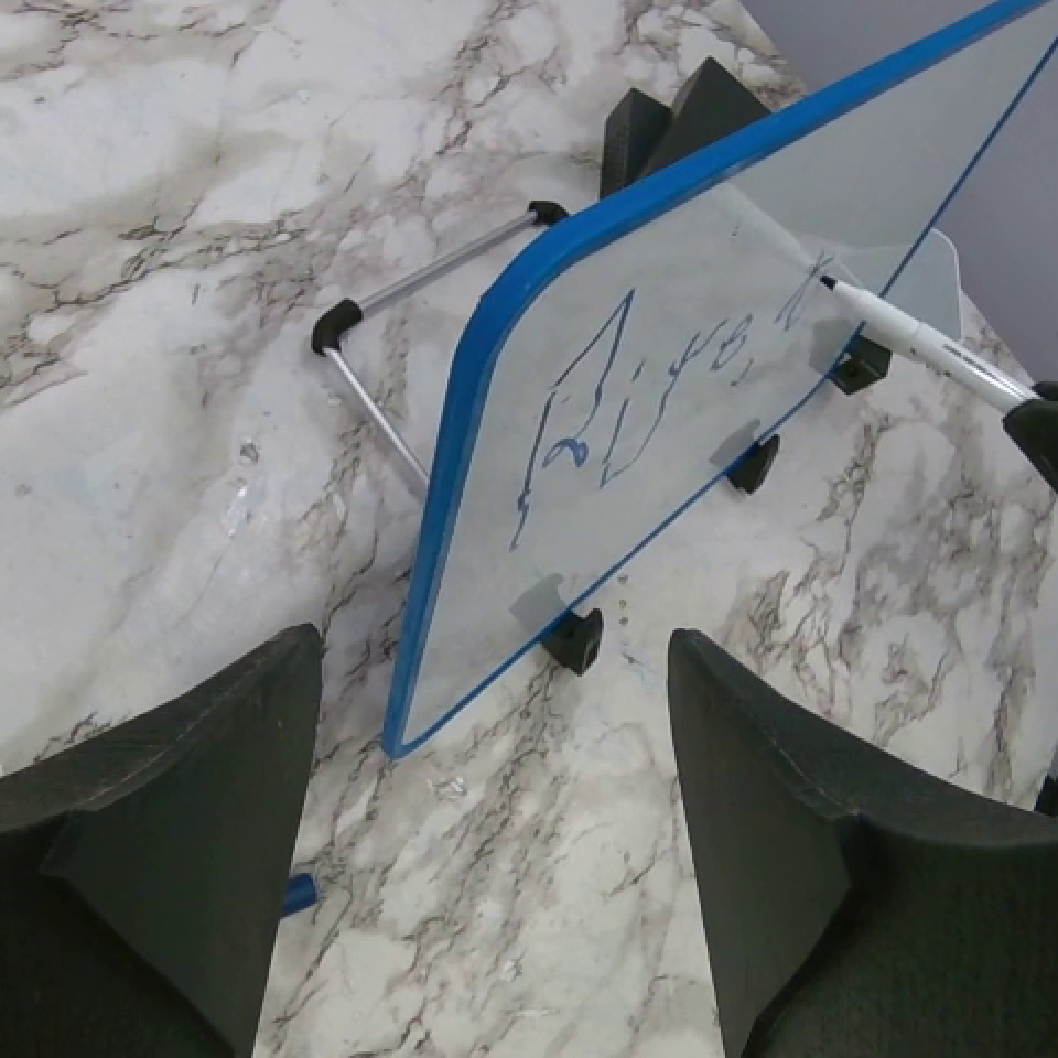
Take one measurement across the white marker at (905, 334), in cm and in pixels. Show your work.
Actual size ≈ 6.9 cm
Endpoints: (829, 290), (1021, 402)
Apparent size = √((1021 − 829)² + (402 − 290)²) = 222 px
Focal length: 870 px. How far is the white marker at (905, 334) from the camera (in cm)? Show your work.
Depth = focal length × actual size / apparent size = 870 × 6.9 / 222 = 27.0 cm
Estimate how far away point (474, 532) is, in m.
0.190
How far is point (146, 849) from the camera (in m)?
0.082
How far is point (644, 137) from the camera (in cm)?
42.9
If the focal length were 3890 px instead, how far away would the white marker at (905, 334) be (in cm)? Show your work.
Depth = focal length × actual size / apparent size = 3890 × 6.9 / 222 = 120.9 cm
